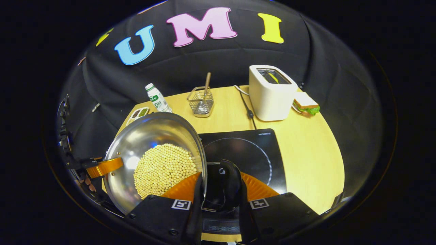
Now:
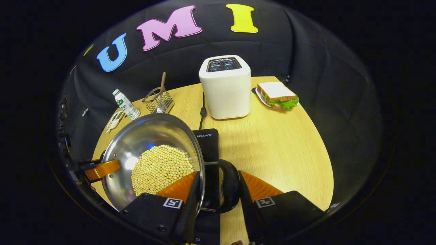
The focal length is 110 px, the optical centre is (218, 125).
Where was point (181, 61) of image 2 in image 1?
[213, 62]
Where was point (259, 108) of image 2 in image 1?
[291, 113]
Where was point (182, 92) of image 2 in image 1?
[218, 92]
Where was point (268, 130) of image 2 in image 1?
[301, 131]
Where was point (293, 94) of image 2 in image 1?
[316, 103]
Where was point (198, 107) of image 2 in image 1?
[241, 108]
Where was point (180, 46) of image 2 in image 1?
[213, 48]
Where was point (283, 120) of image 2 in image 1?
[309, 123]
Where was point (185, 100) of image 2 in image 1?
[225, 101]
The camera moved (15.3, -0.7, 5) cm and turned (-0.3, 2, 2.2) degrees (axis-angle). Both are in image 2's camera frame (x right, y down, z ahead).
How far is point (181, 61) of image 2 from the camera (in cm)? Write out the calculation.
Same point in image 1: (213, 62)
Lens distortion: too large to triangulate
Depth ≈ 52.5 cm
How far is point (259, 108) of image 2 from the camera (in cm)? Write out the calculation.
Same point in image 1: (291, 113)
Lens distortion: too large to triangulate
Depth ≈ 33.8 cm
